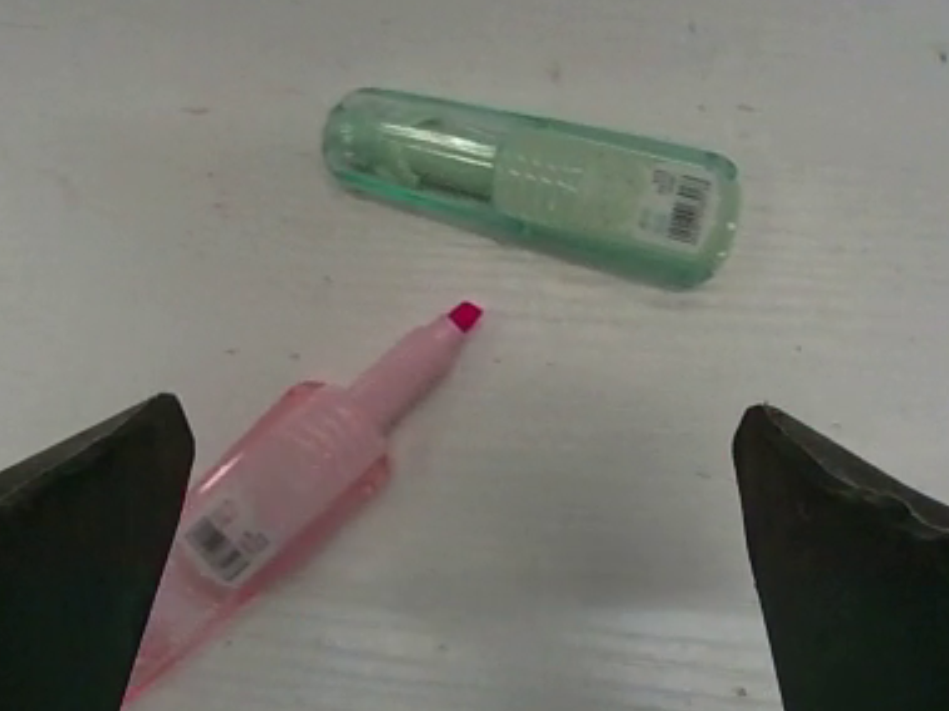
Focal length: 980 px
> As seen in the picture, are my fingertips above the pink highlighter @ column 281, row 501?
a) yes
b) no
a) yes
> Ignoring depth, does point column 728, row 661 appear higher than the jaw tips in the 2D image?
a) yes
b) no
b) no
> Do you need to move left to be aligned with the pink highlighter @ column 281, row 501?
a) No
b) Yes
b) Yes
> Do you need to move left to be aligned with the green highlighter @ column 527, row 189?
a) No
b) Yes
a) No
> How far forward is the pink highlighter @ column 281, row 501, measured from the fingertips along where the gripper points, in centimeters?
1.3cm
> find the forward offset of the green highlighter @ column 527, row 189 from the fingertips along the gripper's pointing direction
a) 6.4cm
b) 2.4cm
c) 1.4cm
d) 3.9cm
a) 6.4cm
